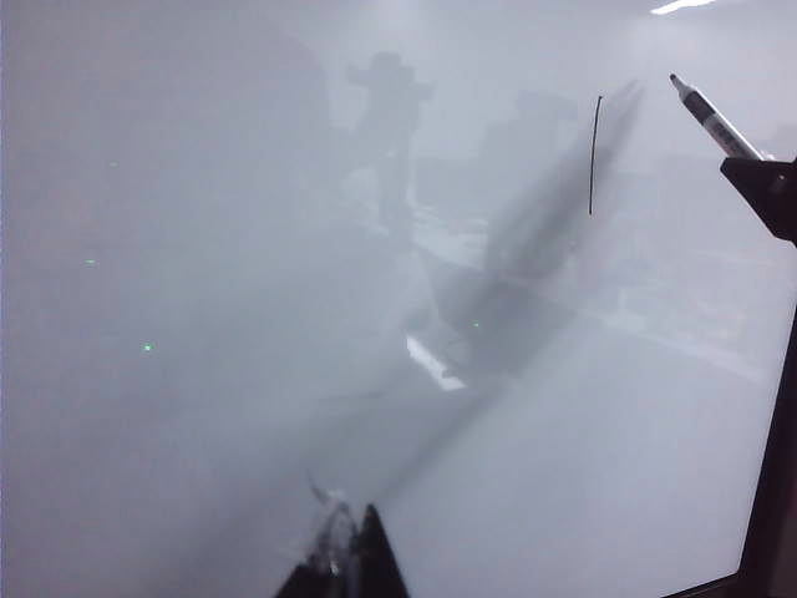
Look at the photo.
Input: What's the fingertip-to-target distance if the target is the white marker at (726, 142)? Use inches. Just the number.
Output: 17.0
